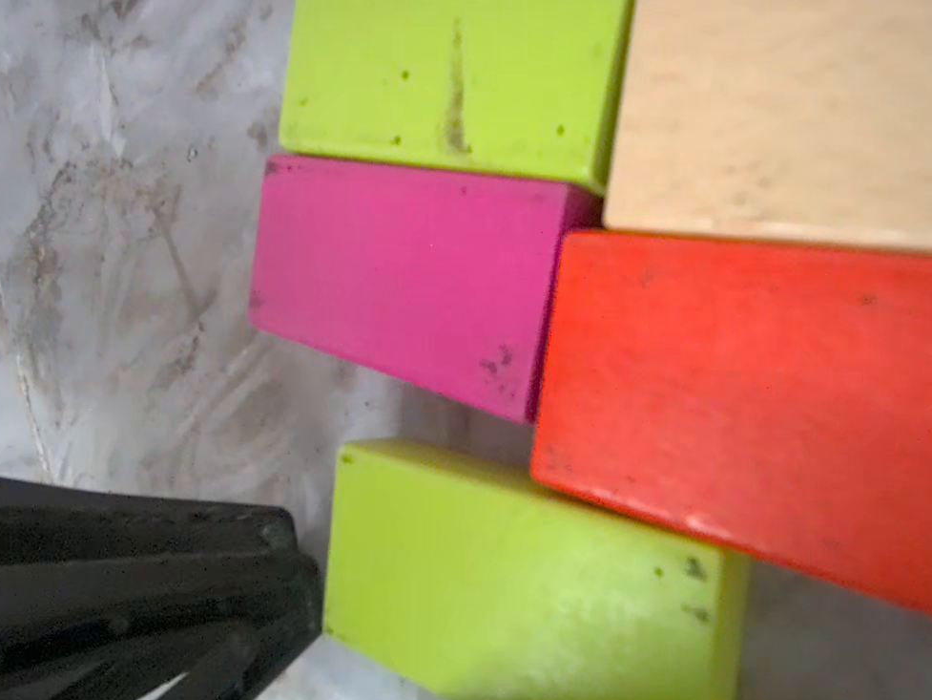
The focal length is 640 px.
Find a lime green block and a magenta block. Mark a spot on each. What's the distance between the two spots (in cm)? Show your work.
Lime green block: at (557, 614), depth ≈ 7.8 cm
Magenta block: at (404, 260), depth ≈ 9.1 cm
Offset across the image ≈ 4.7 cm
Depth offset = 9.1 - 7.8 = 1.3 cm
Distance = √(offset across the image² + depth offset²) = √(4.7² + 1.3²) = 4.9 cm
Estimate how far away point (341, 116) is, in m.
0.098
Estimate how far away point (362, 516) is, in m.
0.098
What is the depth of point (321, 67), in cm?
10.1
